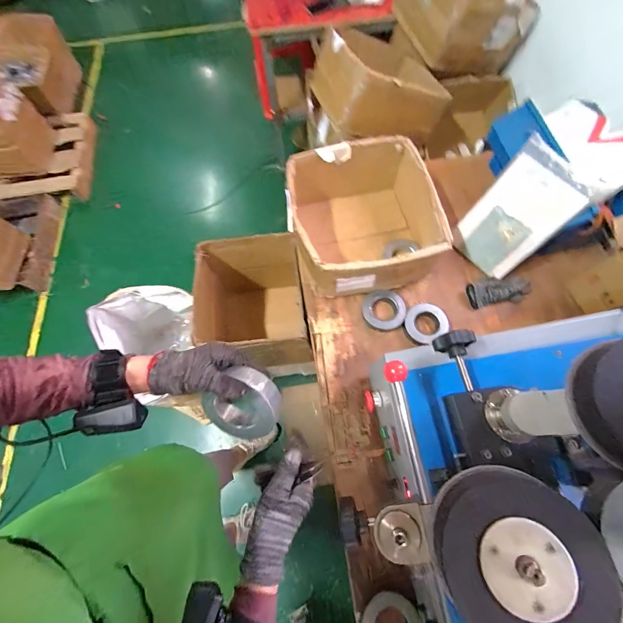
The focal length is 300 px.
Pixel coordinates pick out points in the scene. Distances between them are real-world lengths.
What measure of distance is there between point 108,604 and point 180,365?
11.02 inches

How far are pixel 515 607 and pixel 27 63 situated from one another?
9.451ft

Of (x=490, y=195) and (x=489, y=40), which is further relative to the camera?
(x=489, y=40)

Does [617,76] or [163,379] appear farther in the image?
[617,76]

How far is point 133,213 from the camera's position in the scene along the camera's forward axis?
1782 mm

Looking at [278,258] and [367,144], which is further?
[278,258]

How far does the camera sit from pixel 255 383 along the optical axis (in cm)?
37.7

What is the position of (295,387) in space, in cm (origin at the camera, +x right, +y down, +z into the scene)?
(-6.7, 32.6, 129.2)

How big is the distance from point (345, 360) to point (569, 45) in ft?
3.993

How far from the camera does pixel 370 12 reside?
1175 millimetres

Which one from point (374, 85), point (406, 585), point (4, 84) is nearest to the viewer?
point (406, 585)

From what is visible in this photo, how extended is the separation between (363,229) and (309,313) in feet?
0.955

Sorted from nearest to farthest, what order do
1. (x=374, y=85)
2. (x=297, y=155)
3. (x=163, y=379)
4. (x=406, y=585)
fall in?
(x=163, y=379)
(x=406, y=585)
(x=297, y=155)
(x=374, y=85)

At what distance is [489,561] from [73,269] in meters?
1.931

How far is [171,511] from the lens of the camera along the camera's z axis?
569 millimetres

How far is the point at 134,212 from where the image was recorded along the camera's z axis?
1787 millimetres

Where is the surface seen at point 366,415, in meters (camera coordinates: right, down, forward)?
(0.126, 0.239, 0.691)

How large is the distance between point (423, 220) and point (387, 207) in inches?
4.21

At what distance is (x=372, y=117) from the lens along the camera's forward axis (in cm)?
88.9

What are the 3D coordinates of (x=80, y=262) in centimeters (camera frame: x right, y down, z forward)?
(-120.7, -25.5, 157.6)

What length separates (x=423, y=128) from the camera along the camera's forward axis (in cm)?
89.3

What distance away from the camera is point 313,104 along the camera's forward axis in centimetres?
123.8

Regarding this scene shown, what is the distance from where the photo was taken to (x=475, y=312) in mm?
758
